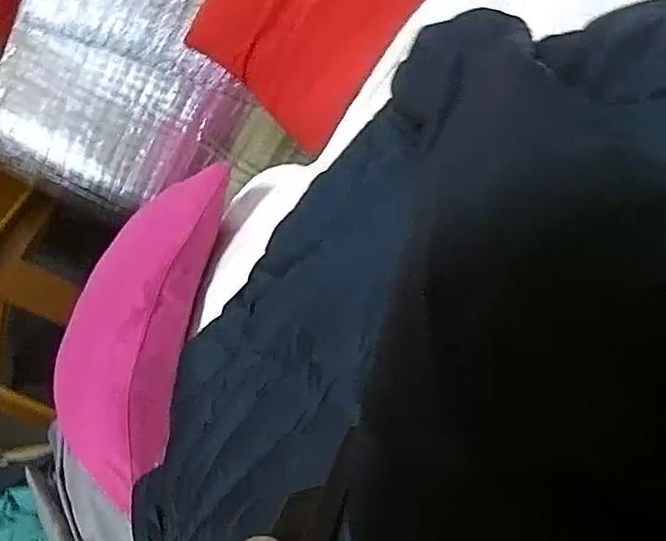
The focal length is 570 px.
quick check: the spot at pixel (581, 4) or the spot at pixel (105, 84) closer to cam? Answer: spot at pixel (581, 4)
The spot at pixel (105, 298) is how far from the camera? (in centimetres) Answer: 62.3
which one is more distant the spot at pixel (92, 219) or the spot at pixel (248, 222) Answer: spot at pixel (92, 219)
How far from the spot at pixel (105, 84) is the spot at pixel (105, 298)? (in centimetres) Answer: 49.8
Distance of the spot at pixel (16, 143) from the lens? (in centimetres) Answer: 97.5
